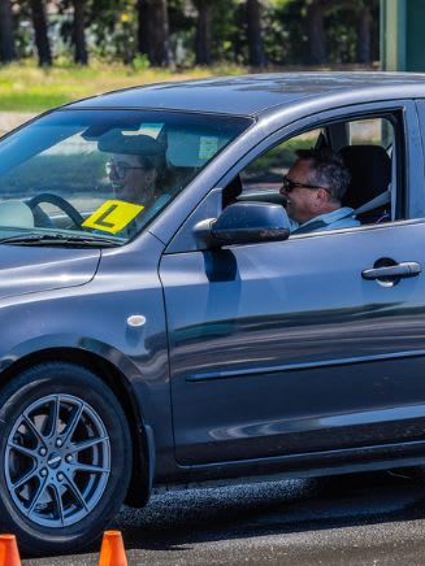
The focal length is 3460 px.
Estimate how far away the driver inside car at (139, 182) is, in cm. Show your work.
Edges: (111, 131), (139, 229)
True span ~ 36.7 cm
Span in pixels = sqrt((139 - 111)**2 + (229 - 131)**2) = 102 px
Depth = focal length * true span / span in pixels = 3460 * 36.7 / 102 = 1244.9 cm
